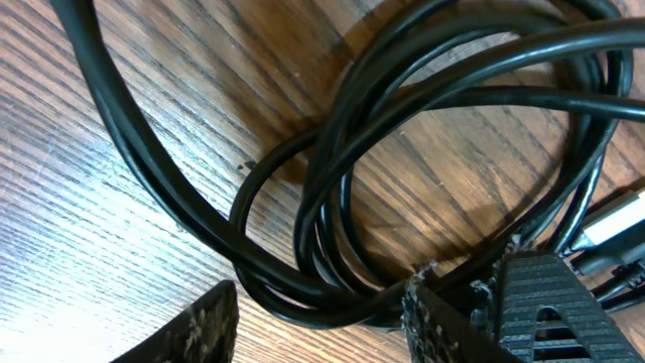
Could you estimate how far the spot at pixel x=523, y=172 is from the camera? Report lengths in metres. The spot at pixel x=523, y=172 sits 0.108 metres from the camera.
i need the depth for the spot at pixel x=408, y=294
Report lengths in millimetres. The spot at pixel x=408, y=294 sits 88 millimetres from the camera.
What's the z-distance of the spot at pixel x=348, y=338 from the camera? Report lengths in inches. The distance between the lens and the spot at pixel x=348, y=338 is 5.7 inches.
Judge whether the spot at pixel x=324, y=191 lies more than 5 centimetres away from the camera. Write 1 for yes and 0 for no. 1
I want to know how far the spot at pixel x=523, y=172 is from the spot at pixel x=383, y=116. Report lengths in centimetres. A straight line from the spot at pixel x=523, y=172 to the spot at pixel x=383, y=116 would be 6.0 centimetres long.
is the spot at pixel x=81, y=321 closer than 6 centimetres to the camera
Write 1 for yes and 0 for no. 0
